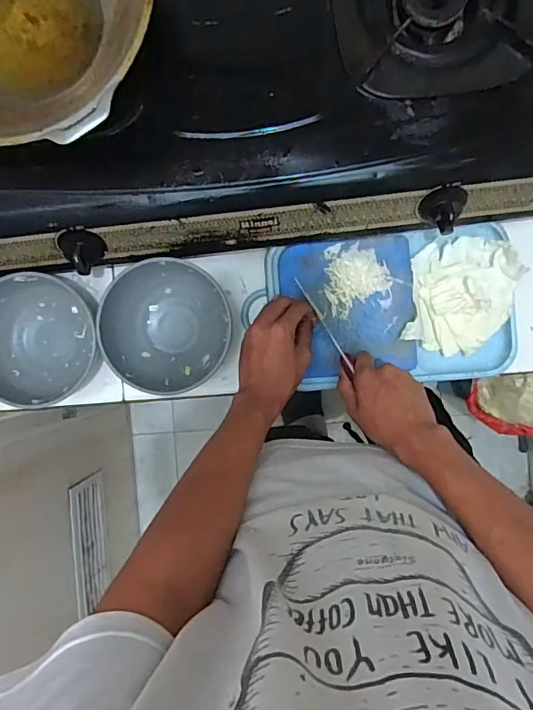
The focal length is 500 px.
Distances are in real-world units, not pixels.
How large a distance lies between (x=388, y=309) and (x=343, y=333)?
64mm

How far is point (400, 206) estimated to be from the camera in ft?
1.902

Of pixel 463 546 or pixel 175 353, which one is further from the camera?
pixel 175 353

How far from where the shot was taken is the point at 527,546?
1.283 ft

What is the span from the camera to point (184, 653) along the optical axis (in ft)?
0.948

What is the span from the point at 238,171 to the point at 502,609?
0.461 meters

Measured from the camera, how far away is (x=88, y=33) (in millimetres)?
515

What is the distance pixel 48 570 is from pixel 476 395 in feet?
3.208

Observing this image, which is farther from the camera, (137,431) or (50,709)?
(137,431)

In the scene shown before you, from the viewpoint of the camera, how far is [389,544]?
36.9 centimetres

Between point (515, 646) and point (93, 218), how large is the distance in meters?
0.542

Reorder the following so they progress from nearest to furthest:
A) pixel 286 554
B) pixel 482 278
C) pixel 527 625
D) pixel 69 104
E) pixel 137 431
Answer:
pixel 527 625
pixel 286 554
pixel 69 104
pixel 482 278
pixel 137 431

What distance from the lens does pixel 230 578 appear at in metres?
0.399

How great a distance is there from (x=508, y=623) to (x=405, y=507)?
0.393ft

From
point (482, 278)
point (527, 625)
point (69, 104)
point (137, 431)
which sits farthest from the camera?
point (137, 431)

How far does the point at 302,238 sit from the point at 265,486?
30.8cm

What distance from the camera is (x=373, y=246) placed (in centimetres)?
63.0

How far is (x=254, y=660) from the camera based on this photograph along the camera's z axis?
10.24 inches

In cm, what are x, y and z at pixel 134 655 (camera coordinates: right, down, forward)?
(-7.3, 16.7, 27.9)

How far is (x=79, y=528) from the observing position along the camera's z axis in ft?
3.679

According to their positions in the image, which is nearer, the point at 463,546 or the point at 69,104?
the point at 463,546

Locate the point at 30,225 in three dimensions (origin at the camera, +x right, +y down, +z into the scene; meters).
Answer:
(-0.263, -0.145, 0.560)

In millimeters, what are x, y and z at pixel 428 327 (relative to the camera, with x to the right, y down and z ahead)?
(207, -35, 643)
